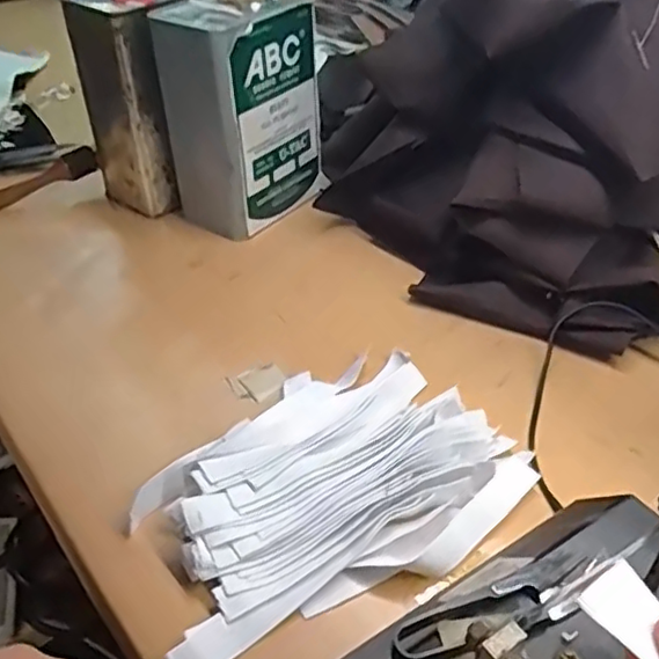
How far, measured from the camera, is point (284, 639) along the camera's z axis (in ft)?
1.433

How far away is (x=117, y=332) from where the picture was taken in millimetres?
682

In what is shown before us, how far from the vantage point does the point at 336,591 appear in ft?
1.501

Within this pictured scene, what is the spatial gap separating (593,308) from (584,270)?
0.120 feet

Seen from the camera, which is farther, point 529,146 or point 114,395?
point 529,146

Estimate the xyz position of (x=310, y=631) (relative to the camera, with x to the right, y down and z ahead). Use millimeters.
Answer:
(-12, 196, 441)

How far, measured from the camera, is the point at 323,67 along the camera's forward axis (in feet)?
3.554

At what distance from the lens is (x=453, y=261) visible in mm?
719

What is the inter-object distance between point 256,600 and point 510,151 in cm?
48.5

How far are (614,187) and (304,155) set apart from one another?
1.184ft

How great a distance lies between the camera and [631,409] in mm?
588

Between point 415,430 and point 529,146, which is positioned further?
point 529,146

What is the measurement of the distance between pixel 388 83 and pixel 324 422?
40.8 cm

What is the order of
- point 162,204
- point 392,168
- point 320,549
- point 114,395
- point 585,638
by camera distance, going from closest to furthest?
point 585,638
point 320,549
point 114,395
point 392,168
point 162,204

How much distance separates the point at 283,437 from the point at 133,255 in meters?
0.371

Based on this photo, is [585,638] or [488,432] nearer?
[585,638]

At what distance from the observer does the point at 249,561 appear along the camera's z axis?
0.466 m

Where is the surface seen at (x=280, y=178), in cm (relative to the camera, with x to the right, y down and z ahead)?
(-5.7, -17.4, 83.0)

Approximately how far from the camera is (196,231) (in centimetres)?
85.0

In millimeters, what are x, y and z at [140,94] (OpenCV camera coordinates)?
(-204, -252, 775)

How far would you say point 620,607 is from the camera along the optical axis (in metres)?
0.223

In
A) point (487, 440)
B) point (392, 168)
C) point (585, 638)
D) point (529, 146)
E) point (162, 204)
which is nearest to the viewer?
point (585, 638)

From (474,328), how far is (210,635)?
15.37 inches
